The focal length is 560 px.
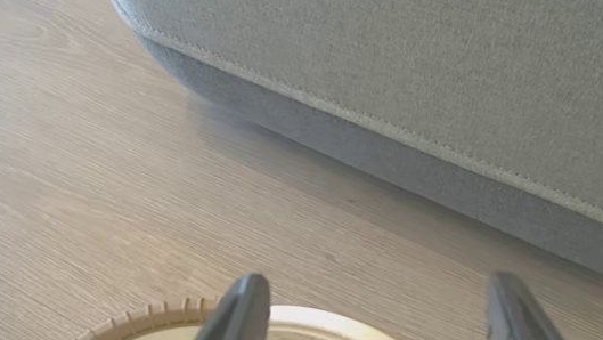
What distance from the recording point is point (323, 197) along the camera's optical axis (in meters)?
0.51

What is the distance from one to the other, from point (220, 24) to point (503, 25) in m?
0.21

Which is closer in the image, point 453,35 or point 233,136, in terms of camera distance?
point 453,35

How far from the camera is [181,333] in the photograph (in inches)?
10.19

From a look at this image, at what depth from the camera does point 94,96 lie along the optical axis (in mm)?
622

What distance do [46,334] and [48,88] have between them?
295 mm

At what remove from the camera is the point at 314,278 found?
44.9 centimetres

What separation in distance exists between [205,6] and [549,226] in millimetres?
284

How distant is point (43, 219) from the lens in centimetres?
50.7

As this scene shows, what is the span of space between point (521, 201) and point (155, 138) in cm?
36.0

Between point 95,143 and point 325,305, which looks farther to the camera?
point 95,143

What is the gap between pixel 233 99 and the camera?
48.2 cm

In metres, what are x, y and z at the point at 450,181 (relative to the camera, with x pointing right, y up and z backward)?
(0.107, -0.008, -0.395)

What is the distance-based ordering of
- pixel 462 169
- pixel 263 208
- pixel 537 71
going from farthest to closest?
pixel 263 208, pixel 462 169, pixel 537 71

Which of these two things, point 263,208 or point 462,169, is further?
point 263,208

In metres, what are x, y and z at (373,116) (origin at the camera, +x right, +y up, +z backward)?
(0.049, 0.036, -0.389)

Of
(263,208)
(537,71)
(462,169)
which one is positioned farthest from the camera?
(263,208)

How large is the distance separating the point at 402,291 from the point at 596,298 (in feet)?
0.52

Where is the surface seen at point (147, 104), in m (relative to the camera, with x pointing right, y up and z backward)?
(-0.153, 0.065, -0.610)

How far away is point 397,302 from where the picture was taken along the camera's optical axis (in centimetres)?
42.8

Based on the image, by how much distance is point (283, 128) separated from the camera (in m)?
0.48

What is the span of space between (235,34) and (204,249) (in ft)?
0.57

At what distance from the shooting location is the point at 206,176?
53.6cm
